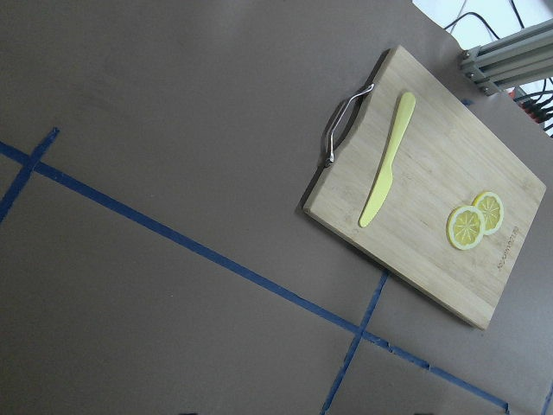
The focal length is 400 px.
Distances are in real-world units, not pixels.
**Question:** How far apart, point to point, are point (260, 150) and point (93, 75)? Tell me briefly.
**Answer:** The estimated distance from point (93, 75) to point (260, 150) is 17.5cm.

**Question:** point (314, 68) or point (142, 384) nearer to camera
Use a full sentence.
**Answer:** Checking point (314, 68) against point (142, 384), the one with less depth is point (142, 384).

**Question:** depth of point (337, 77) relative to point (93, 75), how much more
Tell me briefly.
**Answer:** Point (337, 77) is farther from the camera than point (93, 75) by 10.1cm.

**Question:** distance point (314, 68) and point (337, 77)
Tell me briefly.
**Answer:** The distance of point (314, 68) from point (337, 77) is about 3.2cm.

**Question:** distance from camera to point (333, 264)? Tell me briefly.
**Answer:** The distance between the lens and point (333, 264) is 47.6cm.

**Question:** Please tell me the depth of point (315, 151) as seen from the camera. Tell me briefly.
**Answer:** The camera's distance to point (315, 151) comes out to 46.4cm.

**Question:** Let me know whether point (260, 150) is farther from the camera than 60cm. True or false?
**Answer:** False

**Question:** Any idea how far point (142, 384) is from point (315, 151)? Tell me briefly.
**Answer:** The Euclidean distance from point (142, 384) to point (315, 151) measures 30.5cm.

